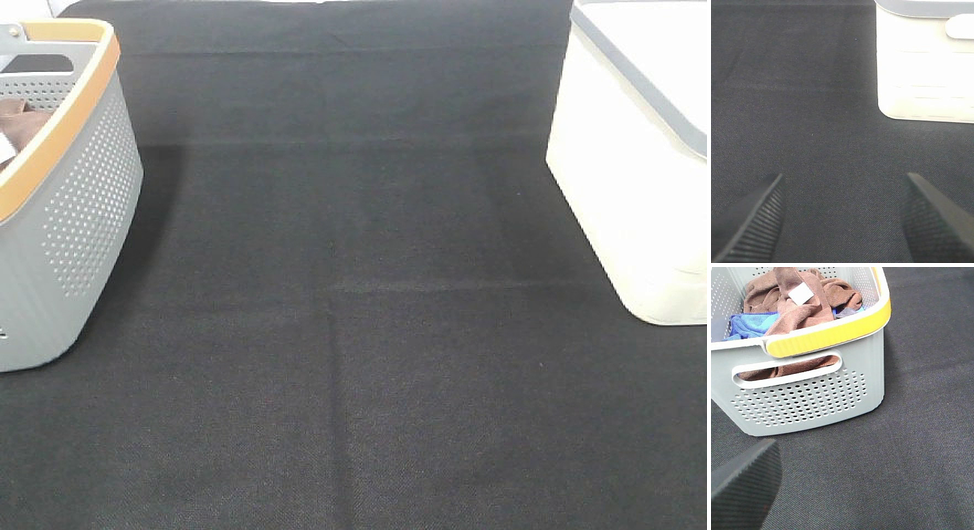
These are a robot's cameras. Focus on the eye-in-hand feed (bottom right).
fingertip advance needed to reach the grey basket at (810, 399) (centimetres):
23
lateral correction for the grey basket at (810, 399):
left
